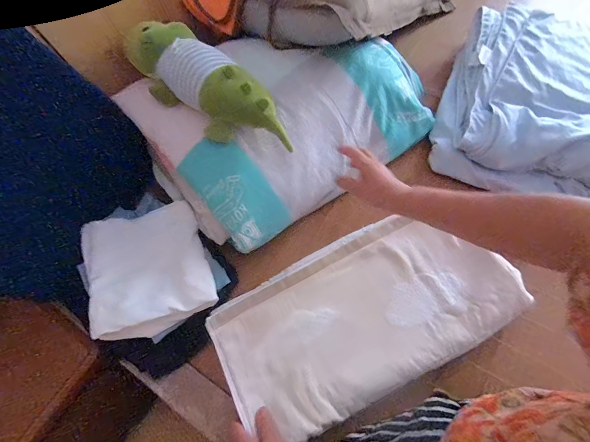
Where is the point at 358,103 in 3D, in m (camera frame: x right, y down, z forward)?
(0.135, -0.250, 0.626)

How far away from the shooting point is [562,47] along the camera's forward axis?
62.6cm

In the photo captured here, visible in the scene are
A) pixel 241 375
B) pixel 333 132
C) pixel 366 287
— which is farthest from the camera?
pixel 333 132

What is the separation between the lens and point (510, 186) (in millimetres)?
587

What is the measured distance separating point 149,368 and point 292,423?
261mm

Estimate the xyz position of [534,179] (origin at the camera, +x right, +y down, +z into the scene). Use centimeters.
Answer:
(45.9, -7.9, 56.4)

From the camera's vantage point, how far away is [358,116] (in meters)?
0.625

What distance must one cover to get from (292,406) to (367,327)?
17.4cm

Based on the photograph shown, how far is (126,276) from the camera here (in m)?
0.529

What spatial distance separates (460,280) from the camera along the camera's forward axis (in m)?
0.520

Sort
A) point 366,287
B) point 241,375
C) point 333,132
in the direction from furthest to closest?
point 333,132, point 366,287, point 241,375

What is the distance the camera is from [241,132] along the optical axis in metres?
0.558

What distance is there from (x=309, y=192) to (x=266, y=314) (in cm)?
24.4

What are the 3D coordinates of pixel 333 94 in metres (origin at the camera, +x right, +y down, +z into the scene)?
(0.079, -0.263, 0.613)

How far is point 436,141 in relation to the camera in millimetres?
644

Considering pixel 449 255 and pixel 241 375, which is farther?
pixel 449 255

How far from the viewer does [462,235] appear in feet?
1.271

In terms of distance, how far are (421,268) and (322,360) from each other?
243 millimetres

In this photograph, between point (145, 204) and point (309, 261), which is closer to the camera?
point (309, 261)

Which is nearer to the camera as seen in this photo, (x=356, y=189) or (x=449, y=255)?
(x=356, y=189)

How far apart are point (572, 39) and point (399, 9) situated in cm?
38.7

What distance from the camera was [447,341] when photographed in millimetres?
482

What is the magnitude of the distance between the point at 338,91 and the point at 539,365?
604mm
